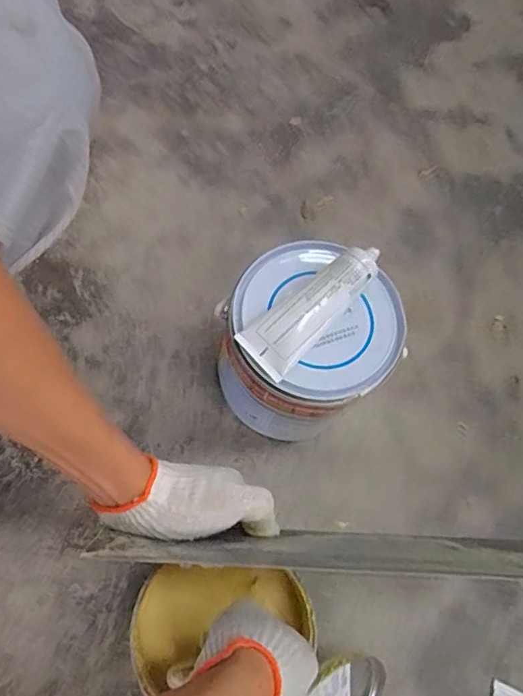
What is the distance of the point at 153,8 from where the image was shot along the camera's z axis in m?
0.801

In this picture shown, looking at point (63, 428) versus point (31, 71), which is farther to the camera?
point (63, 428)

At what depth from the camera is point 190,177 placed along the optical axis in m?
0.705

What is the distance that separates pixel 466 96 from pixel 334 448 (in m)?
0.585

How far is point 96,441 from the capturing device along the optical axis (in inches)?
12.79

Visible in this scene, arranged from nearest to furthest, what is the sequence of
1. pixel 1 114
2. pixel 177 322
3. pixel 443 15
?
pixel 1 114 < pixel 177 322 < pixel 443 15

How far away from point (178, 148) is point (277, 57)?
0.223m

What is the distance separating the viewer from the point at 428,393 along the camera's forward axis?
2.052 ft

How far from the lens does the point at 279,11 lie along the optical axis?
0.842 meters

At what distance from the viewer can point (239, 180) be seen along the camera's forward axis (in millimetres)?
710

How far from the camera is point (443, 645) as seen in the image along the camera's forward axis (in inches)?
20.73

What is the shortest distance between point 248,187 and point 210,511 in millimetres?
482

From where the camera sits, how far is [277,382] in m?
0.436

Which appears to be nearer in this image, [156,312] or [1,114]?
[1,114]

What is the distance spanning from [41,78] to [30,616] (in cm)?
47.6

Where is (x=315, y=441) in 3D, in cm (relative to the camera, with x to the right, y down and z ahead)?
(5.8, 10.5, 57.5)

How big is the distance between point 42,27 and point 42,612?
0.495 meters

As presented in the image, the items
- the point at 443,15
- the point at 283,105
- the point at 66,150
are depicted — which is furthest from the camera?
the point at 443,15

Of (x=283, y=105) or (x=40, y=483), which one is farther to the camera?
(x=283, y=105)

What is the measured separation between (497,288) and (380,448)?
0.268m

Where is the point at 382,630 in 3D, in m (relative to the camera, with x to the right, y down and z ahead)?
(0.121, 0.289, 0.524)

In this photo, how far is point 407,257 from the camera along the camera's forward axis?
677 mm

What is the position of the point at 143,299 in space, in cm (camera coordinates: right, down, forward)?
(-14.6, -5.8, 62.6)
